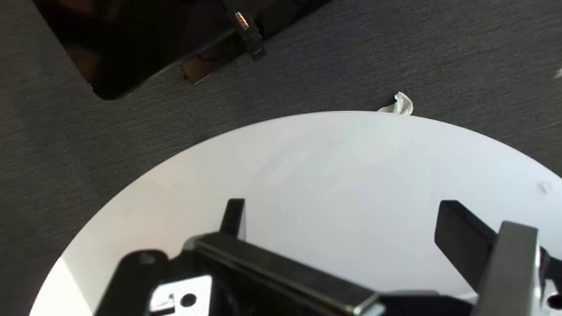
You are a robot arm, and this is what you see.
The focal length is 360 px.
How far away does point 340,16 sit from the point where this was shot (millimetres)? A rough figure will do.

1139 millimeters

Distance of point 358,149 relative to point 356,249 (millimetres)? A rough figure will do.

137 millimeters

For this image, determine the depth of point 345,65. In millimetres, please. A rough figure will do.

1168 millimeters

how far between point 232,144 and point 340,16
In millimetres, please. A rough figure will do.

837 millimeters

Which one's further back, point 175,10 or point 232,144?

point 232,144

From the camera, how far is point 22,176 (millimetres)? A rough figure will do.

1237 millimeters

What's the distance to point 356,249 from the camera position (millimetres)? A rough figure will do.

488 millimeters

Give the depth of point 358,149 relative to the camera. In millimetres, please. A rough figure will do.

473 millimeters

